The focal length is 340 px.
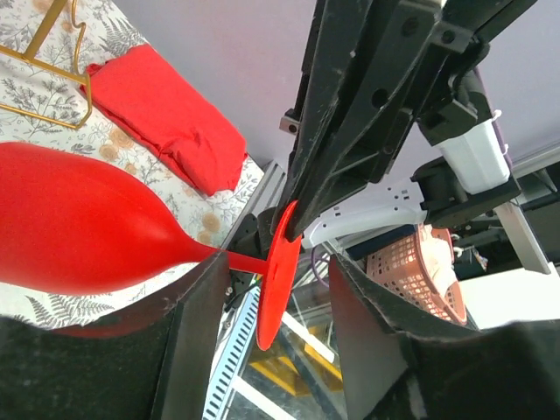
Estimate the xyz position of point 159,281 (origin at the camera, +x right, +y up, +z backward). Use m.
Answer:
(-0.178, -0.097, -0.495)

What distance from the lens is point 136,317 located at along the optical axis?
7.6cm

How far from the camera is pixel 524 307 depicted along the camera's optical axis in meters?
3.296

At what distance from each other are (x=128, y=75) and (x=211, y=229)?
11.83 inches

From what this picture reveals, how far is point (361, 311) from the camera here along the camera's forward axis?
0.085m

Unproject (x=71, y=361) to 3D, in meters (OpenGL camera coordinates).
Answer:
(-0.027, -0.019, -0.043)

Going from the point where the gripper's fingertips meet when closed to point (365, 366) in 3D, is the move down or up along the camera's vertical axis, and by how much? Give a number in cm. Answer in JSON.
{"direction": "down", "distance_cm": 1.7}

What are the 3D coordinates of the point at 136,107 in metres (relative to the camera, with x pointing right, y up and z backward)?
(-0.243, 0.181, -0.567)

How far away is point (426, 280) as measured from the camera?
2.834ft

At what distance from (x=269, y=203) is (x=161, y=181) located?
27.5 cm

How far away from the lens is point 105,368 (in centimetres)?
5.1

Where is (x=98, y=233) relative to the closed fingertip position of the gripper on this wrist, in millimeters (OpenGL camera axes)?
(-81, 10, -7)

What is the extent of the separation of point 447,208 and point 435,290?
1.562 feet

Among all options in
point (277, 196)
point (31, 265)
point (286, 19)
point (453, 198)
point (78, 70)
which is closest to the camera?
point (31, 265)

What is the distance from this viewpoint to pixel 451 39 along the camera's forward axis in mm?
166

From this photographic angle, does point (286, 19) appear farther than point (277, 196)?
No

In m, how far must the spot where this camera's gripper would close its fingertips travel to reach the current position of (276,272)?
0.019

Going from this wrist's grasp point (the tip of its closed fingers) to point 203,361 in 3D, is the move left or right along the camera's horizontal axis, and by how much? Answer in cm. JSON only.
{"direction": "left", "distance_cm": 2.0}

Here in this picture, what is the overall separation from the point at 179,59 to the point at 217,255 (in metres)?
0.740

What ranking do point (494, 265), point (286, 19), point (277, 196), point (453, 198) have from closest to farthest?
point (453, 198)
point (286, 19)
point (277, 196)
point (494, 265)

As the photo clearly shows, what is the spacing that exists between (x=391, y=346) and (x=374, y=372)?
1.5cm

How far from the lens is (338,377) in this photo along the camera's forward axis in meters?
0.710

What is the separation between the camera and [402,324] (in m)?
0.072

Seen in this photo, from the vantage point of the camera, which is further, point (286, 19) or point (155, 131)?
point (286, 19)

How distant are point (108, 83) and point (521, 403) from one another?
63.7cm

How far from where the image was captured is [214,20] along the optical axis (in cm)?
68.8

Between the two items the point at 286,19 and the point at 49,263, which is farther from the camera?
the point at 286,19
